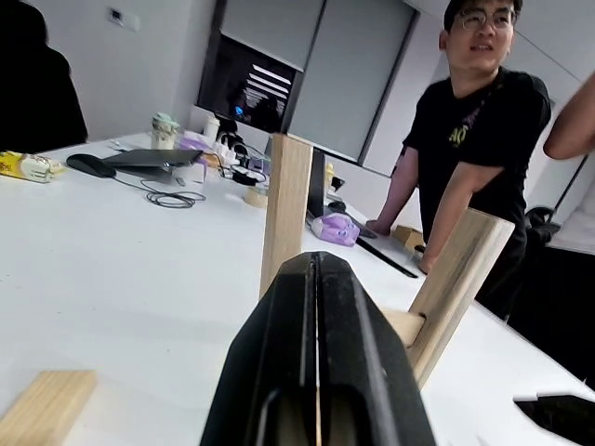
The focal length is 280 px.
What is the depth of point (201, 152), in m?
0.97
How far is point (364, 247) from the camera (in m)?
0.89
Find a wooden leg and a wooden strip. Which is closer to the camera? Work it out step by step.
Wooden leg: pixel (292, 155), depth ≈ 15.4 cm
Wooden strip: pixel (40, 420), depth ≈ 17.8 cm
Comparison: 15.4 < 17.8
Closer: wooden leg
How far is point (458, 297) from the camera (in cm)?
21.7
